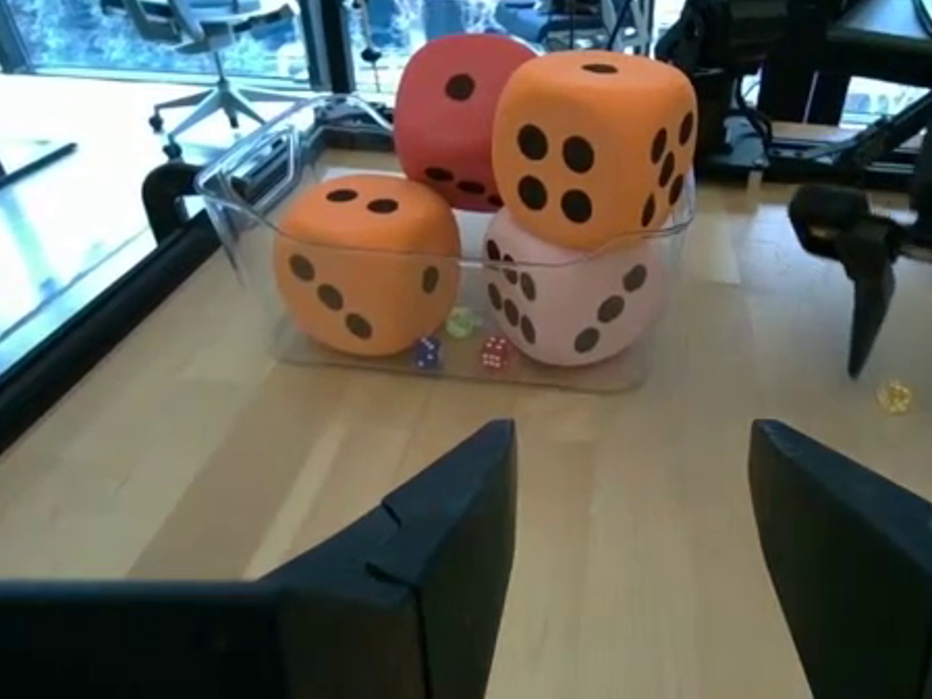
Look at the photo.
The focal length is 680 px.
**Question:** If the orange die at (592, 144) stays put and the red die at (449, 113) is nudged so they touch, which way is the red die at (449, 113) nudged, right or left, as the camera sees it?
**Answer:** right

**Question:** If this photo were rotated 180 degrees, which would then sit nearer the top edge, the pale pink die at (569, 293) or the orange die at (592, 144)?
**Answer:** the pale pink die

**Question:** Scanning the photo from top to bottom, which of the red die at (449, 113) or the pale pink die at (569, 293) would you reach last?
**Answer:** the pale pink die

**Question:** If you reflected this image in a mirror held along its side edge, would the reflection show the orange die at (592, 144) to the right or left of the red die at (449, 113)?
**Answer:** left

